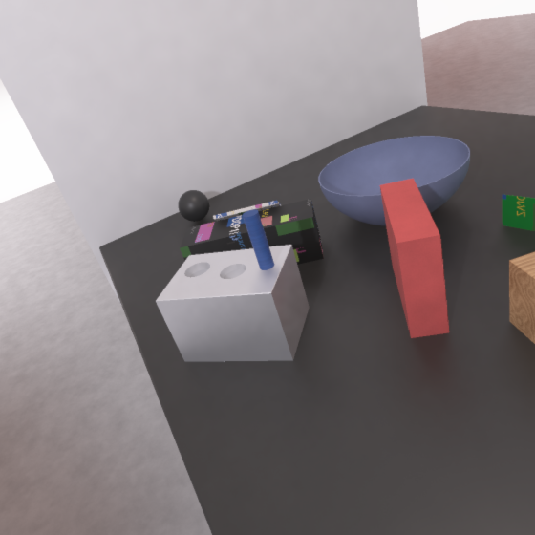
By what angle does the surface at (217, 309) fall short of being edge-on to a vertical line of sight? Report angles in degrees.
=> 0°.
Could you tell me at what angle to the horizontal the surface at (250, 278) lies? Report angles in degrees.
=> 0°.
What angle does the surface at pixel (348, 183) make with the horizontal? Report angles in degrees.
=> 52°.
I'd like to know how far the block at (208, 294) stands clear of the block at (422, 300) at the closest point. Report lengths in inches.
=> 3.0 inches.
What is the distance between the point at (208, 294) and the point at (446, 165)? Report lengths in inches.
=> 12.7 inches.
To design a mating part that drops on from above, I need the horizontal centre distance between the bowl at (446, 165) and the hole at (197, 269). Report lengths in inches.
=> 9.5 inches.
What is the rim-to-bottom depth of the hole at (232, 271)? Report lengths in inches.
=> 0.2 inches.
